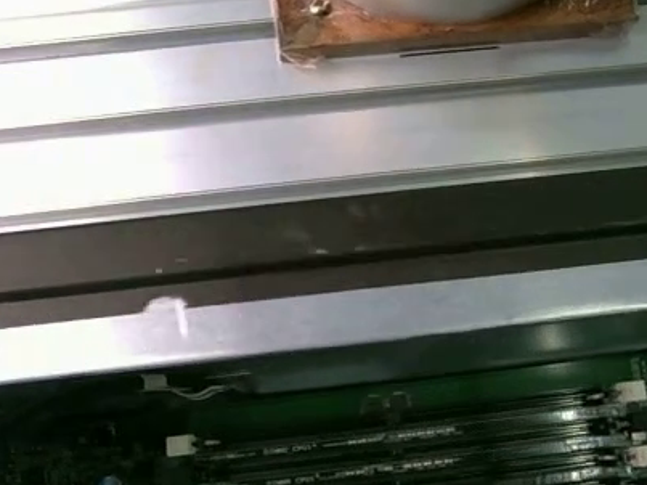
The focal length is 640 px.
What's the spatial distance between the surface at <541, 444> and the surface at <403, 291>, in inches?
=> about 6.3 inches
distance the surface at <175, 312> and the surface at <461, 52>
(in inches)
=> about 9.6 inches
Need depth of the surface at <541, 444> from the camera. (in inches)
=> about 8.3 inches
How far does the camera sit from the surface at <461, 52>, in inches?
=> about 11.3 inches
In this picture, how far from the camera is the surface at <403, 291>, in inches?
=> about 3.0 inches
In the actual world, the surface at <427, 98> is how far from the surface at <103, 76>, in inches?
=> about 5.6 inches
